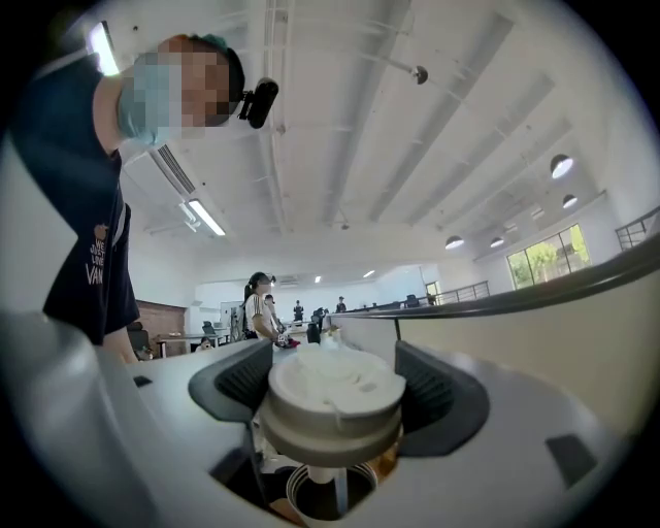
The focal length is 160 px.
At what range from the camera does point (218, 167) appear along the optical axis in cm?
202.3

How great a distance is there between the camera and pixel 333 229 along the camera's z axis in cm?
443.3

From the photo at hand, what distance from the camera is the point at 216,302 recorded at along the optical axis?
3807 mm

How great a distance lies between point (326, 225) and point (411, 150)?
9.391 feet

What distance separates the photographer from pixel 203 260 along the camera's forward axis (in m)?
3.690

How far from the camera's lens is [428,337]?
1.498 ft

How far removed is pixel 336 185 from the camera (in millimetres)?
3193

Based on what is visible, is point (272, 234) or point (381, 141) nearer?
point (381, 141)

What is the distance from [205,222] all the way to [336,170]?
2.714m

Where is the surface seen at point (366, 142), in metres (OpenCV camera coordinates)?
(0.566, -2.010, 2.147)

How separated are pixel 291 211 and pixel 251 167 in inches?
58.81

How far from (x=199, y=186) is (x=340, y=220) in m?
3.432

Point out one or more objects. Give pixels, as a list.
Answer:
- cream lid (336, 392)

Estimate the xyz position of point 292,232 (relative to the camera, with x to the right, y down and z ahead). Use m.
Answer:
(-1.130, -0.921, 4.298)

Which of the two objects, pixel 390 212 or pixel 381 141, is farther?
pixel 390 212

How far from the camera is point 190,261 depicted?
11.180 ft

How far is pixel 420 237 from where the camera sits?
179.94 inches

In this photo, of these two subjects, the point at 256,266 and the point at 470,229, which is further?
the point at 470,229
